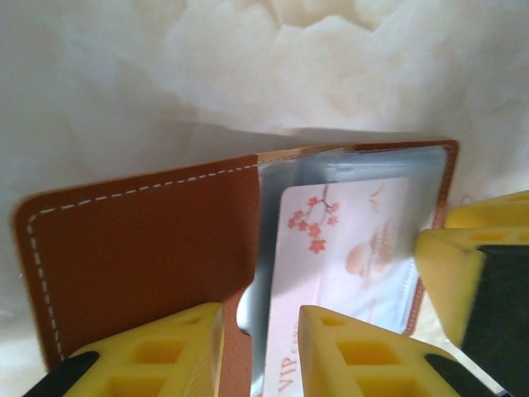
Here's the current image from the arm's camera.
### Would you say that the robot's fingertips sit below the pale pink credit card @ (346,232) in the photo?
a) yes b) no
a) yes

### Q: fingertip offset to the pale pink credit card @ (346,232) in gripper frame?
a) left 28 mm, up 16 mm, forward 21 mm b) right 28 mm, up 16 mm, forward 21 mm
b) right 28 mm, up 16 mm, forward 21 mm

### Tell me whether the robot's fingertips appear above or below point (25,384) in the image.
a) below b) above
b) above

